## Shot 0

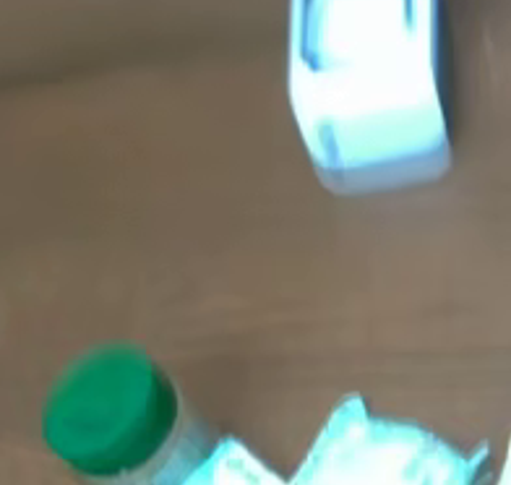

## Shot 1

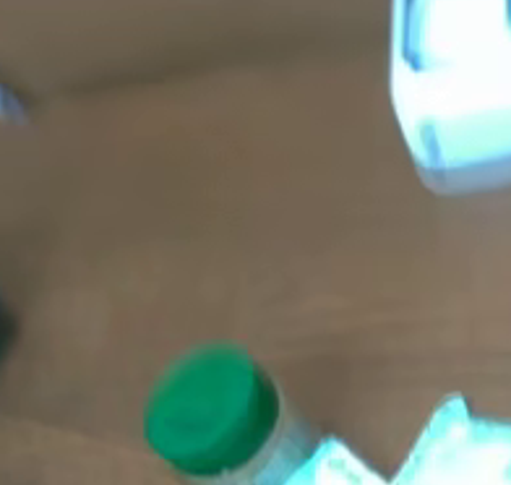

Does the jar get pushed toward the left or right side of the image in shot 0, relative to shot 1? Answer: Left
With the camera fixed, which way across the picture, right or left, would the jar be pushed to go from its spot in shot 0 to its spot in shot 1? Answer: Right
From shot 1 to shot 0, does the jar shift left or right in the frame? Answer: Left
